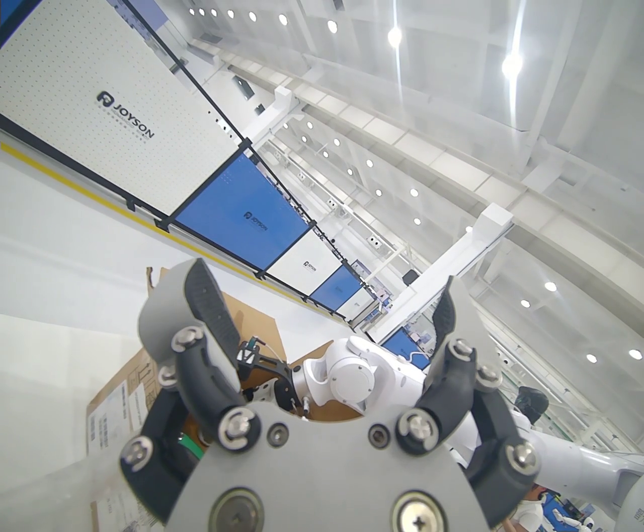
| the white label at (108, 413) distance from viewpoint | 0.28 m. |
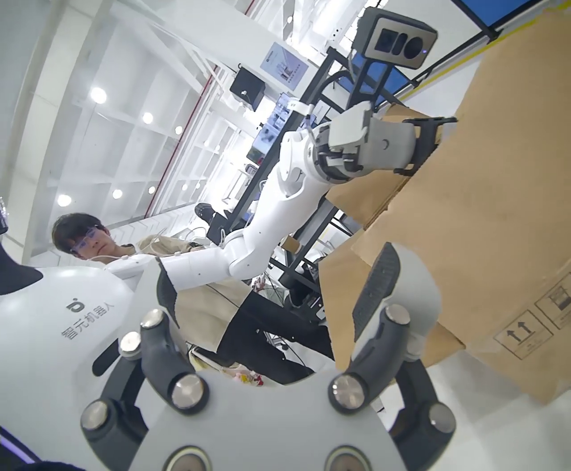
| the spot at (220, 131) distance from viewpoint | 5.31 m. |
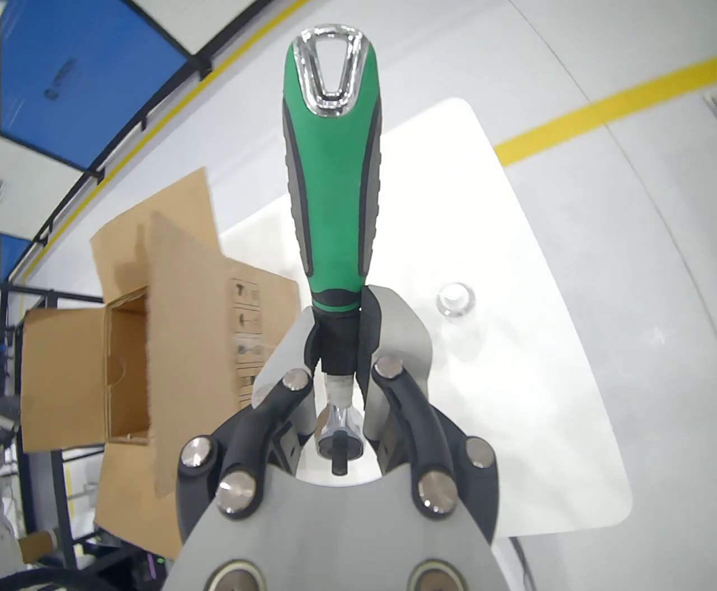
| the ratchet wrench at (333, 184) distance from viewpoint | 0.08 m. |
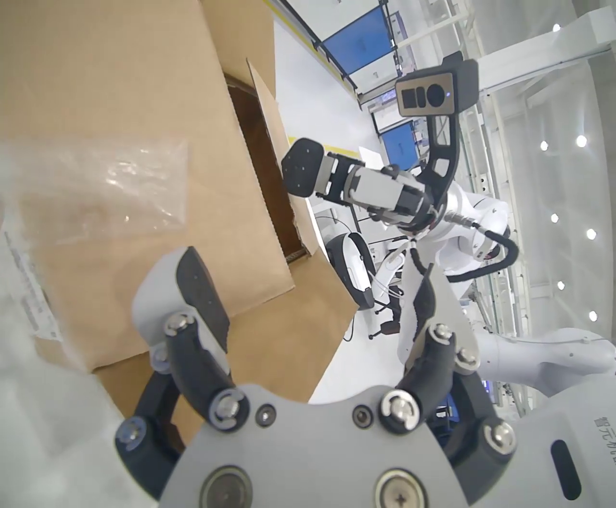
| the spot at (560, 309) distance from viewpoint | 5.01 m. |
